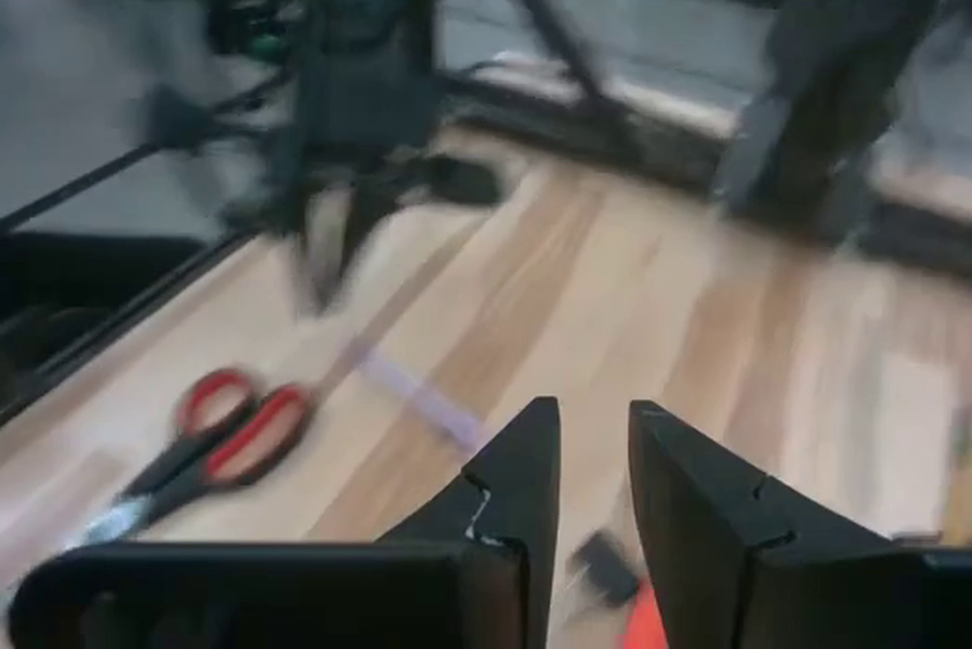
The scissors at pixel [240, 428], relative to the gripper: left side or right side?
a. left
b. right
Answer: a
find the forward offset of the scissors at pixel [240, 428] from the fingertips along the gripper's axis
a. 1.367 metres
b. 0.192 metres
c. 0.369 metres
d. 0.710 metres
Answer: b
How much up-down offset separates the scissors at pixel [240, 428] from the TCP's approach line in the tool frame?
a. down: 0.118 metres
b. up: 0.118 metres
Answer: a
